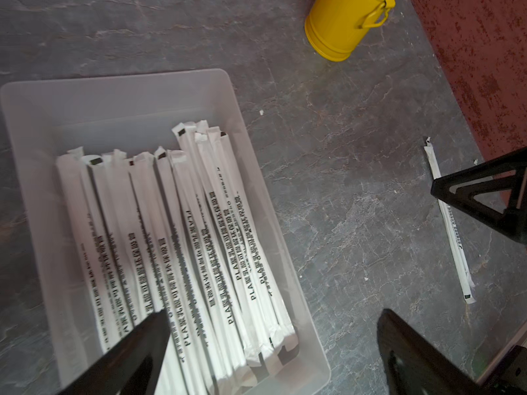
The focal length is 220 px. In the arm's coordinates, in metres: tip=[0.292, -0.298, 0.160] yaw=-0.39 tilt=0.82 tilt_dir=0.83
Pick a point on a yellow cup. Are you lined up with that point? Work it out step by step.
Yellow cup: pixel (338, 22)
Spot straight below the gripper: (222, 290)
Error right in the picture ≈ 0.139 m
Error up in the picture ≈ 0.335 m
Picture right, in the arm's axes = (cos(yaw), sin(yaw)) = (cos(-0.39), sin(-0.39)) = (0.925, -0.380)
Picture up, in the arm's axes = (-sin(yaw), cos(yaw)) = (0.380, 0.925)
Move = error right × picture right + error up × picture up = 0.139 × (0.925, -0.380) + 0.335 × (0.380, 0.925) = (0.256, 0.257) m
Goal = tip + move = (0.292, -0.298) + (0.256, 0.257) = (0.548, -0.041) m
Length of the move = √(0.256² + 0.257²) = 0.363 m
Lined up (within 0.02 m)? 0.363 ≥ 0.02, so no
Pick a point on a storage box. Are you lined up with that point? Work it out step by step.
Storage box: pixel (103, 114)
Spot straight below the gripper: (222, 290)
Error right in the picture ≈ -0.127 m
Error up in the picture ≈ 0.160 m
Picture right, in the arm's axes = (cos(yaw), sin(yaw)) = (cos(-0.39), sin(-0.39)) = (0.925, -0.380)
Picture up, in the arm's axes = (-sin(yaw), cos(yaw)) = (0.380, 0.925)
Move = error right × picture right + error up × picture up = -0.127 × (0.925, -0.380) + 0.160 × (0.380, 0.925) = (-0.057, 0.196) m
Goal = tip + move = (0.292, -0.298) + (-0.057, 0.196) = (0.235, -0.102) m
Length of the move = √((-0.057)² + 0.196²) = 0.204 m
Lined up (within 0.02 m)? 0.204 ≥ 0.02, so no
